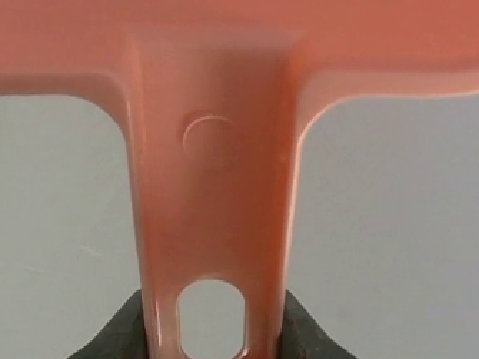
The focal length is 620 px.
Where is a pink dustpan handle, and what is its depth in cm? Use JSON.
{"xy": [212, 132], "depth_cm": 9.3}
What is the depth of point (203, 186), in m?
0.097
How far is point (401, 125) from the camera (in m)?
0.235
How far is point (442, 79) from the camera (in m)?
0.089
